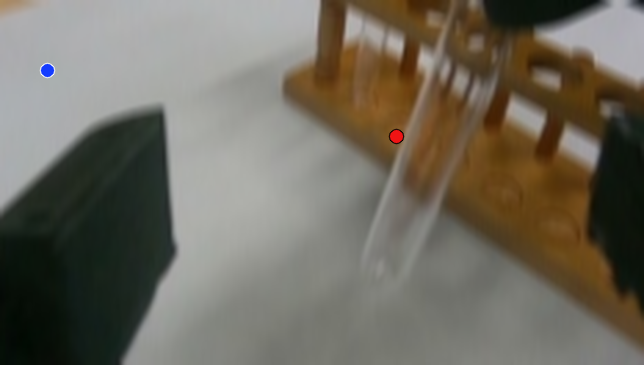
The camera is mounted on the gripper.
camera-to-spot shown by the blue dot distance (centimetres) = 35.0
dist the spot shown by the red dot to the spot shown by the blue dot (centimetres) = 20.8
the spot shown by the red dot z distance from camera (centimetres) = 30.8
